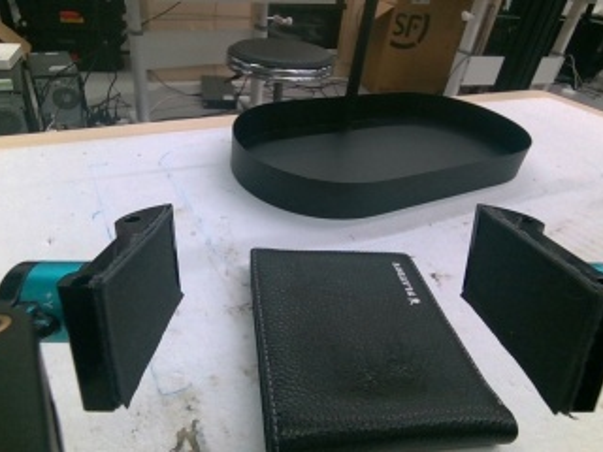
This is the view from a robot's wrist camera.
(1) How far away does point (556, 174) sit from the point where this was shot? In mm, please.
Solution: 407 mm.
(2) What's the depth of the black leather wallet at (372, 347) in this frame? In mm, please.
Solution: 174 mm.
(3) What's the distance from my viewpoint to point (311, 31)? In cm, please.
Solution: 273.8 cm.
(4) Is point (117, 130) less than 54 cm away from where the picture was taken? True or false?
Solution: True.
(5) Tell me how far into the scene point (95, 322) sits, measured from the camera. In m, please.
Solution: 0.067 m.
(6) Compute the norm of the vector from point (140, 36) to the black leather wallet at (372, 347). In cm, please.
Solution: 176.5 cm.
